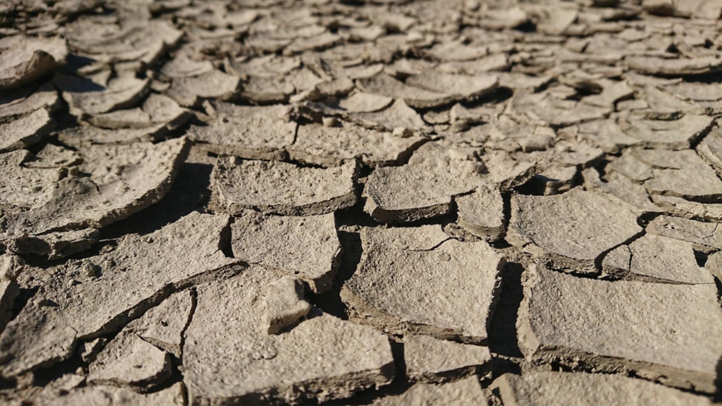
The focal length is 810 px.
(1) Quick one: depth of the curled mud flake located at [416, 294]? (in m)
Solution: 0.393
